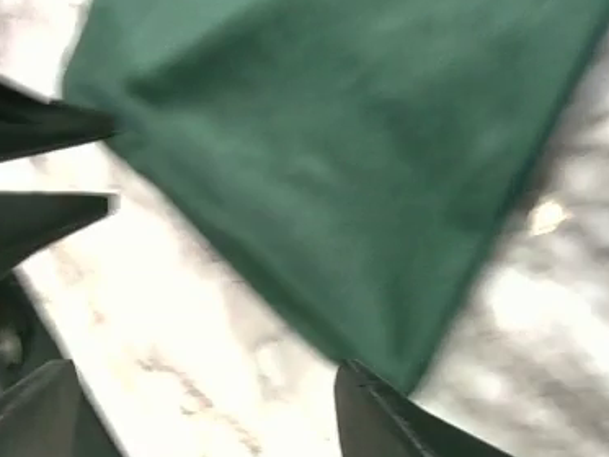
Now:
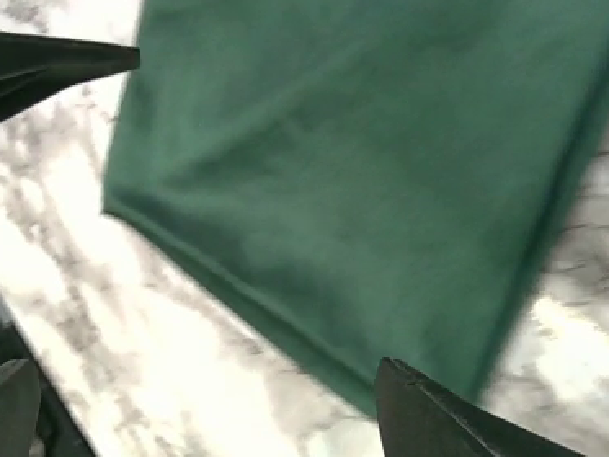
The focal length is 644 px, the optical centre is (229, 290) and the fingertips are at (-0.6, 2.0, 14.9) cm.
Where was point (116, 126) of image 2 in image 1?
[83, 14]
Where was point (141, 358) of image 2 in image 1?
[105, 261]
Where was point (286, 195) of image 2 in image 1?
[261, 117]
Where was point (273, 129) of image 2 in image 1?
[252, 36]
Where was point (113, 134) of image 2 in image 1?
[79, 23]
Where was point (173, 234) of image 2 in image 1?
[141, 144]
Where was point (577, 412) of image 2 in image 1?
[515, 340]
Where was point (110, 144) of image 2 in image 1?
[75, 34]
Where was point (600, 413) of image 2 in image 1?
[538, 343]
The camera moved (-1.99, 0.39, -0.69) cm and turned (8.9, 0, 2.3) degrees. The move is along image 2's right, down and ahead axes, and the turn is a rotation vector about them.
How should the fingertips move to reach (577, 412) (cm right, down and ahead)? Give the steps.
Match in image 1: (515, 340)
Lens distortion: small
Corrected for the turn = (515, 340) rotated by (-8.9, 0, -2.3) degrees = (525, 431)
Disparity in x = 525 - 577 = -52 px
Pixels from centre = 525 - 229 = 296 px
Depth = (focal length × move right - pixels from centre × move ahead) / disparity = (644 × (-1.99) - 296 × (-0.69)) / (-52) = (-1281.56 - (-204.24)) / (-52) = -1077.32 / (-52) = 20.7 cm
Right of the camera ≈ 11.3 cm
Down from the camera ≈ 4.0 cm
From the fingertips = (right, down, depth) - fingertips = (11.3, 4.0, 20.7) - (-0.6, 2.0, 14.9) = (11.9, 2.0, 5.8) cm
Between the fingers? no
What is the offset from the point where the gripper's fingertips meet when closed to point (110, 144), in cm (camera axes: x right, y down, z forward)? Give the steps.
Match in image 1: (75, 34)
Lens distortion: small
Corrected for the turn = (75, 34) rotated by (-8.9, 0, -2.3) degrees = (74, 150)
Disparity in x = 74 - 110 = -36 px
Pixels from centre = 74 - 229 = -155 px
Depth = (focal length × move right - pixels from centre × move ahead) / disparity = (644 × (-1.99) - (-155) × (-0.69)) / (-36) = (-1281.56 - 106.95) / (-36) = -1388.51 / (-36) = 38.6 cm
Right of the camera = (x - centre x) × depth / focal length = (110 - 229) × 38.6 / 644 = -7.1 cm
Down from the camera = (y - centre y) × depth / focal length = (144 - 290) × 38.6 / 644 = -8.8 cm
From the fingertips = (right, down, depth) - fingertips = (-7.1, -8.8, 38.6) - (-0.6, 2.0, 14.9) = (-6.5, -10.8, 23.7) cm
Between the fingers? no
